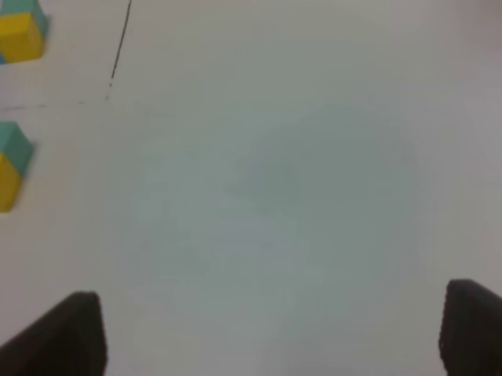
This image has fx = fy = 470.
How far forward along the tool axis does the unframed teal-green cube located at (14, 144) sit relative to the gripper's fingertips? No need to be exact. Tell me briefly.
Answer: Looks like 34 centimeters.
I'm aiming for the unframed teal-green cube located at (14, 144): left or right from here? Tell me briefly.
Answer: Left, judging by the image.
